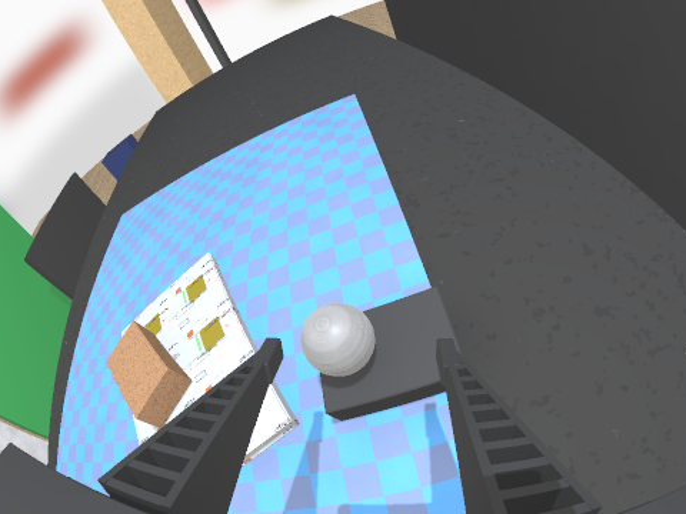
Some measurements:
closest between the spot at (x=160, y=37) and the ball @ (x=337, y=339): ball @ (x=337, y=339)
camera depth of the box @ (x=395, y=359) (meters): 0.153
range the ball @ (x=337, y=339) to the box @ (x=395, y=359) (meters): 0.034
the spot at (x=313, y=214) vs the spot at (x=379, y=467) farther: spot at (x=313, y=214)
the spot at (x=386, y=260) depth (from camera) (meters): 0.216
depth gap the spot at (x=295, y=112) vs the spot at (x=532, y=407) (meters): 0.288
